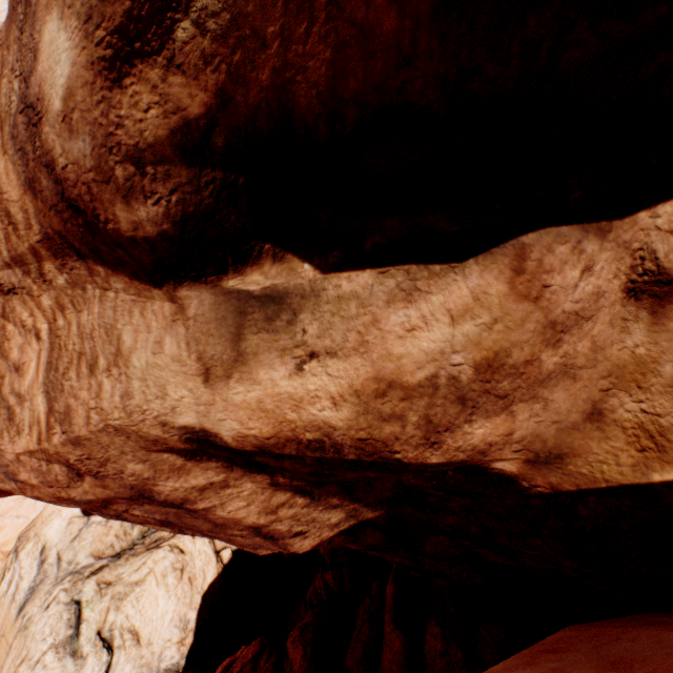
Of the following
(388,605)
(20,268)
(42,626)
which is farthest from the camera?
(42,626)

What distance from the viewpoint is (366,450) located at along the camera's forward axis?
2.79 meters

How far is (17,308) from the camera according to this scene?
3674 millimetres

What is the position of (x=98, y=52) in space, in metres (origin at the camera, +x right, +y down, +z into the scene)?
(-1.47, -1.76, 2.08)

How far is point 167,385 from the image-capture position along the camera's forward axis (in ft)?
10.5

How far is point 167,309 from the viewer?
3191mm

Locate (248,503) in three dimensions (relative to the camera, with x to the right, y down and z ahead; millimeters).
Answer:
(-1197, 2271, 4586)

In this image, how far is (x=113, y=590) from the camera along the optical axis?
11.3 metres

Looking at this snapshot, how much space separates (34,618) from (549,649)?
15.1 m

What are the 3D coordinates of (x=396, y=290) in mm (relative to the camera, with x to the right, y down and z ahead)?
(478, -362, 2660)

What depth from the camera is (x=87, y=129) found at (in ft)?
7.68

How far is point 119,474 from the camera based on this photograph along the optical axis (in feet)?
13.0

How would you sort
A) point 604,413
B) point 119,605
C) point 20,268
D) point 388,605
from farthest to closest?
point 119,605 > point 388,605 > point 20,268 > point 604,413

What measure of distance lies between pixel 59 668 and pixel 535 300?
50.1 ft

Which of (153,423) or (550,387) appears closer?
(550,387)

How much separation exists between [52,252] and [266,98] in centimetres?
276

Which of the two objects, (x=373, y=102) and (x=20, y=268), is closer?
(x=373, y=102)

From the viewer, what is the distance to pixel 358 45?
1.75 meters

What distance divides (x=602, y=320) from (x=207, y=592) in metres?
15.9

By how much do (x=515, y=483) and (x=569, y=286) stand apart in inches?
71.6

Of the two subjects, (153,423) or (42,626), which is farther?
(42,626)

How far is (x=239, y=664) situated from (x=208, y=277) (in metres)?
11.1

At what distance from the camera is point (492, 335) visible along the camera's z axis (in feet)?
8.27
